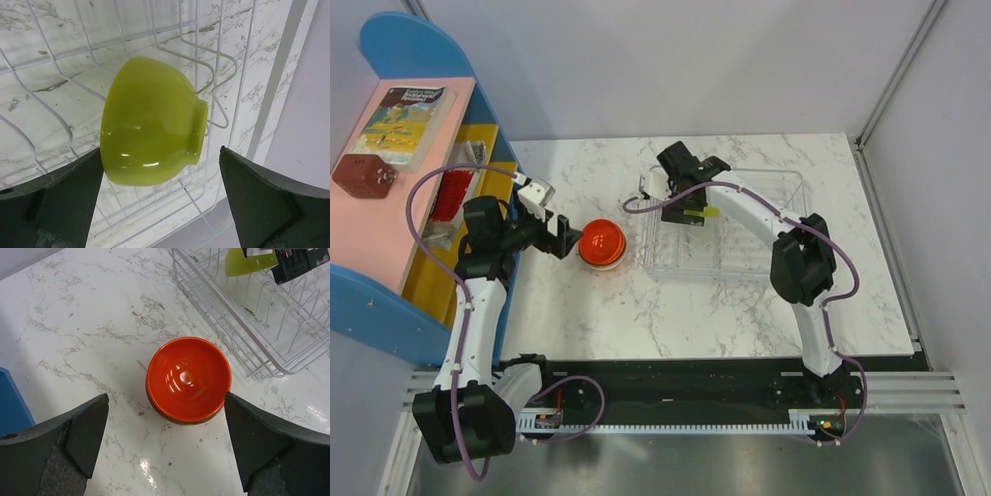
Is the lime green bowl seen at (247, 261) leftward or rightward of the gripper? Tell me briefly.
Right, I think.
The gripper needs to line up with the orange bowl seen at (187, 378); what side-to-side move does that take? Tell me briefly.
Best guess: 3.1 cm to the right.
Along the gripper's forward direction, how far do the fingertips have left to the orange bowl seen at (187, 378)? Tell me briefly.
9.8 cm along the approach axis.
